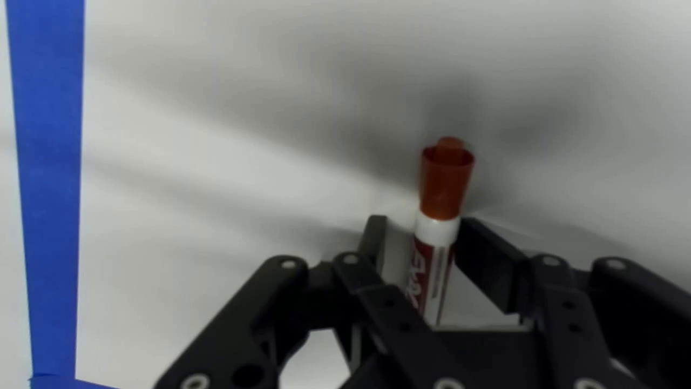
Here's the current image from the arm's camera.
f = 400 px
Seen from the camera, the surface at x=70, y=289 lies at a depth of 19.3 centimetres.
The camera sees the surface at x=36, y=279 at a depth of 19.0 centimetres.
The estimated depth of the surface at x=376, y=344 from the camera is 8.6 centimetres.
